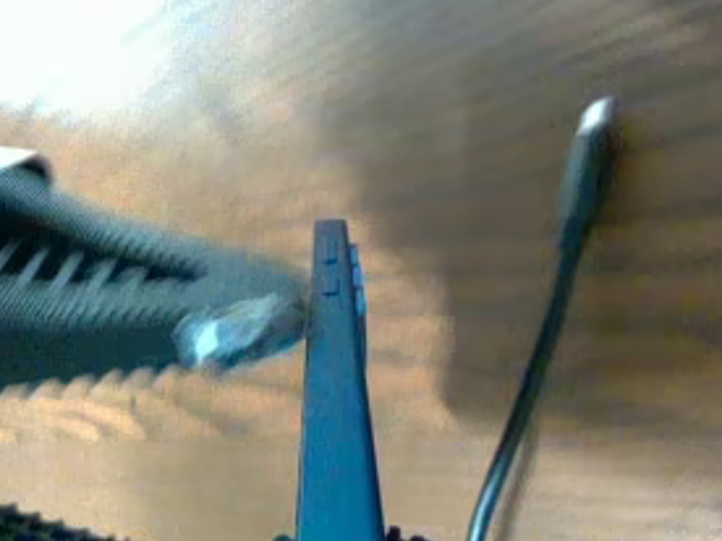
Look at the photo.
| d(the surface at (281,207), the surface at (414,299)) | 8.6 centimeters |
| the surface at (516,411) z distance from camera | 21.3 centimeters |
| depth to the surface at (644,207) | 19.3 centimeters |
| the surface at (90,461) range from camera | 44.6 centimeters |
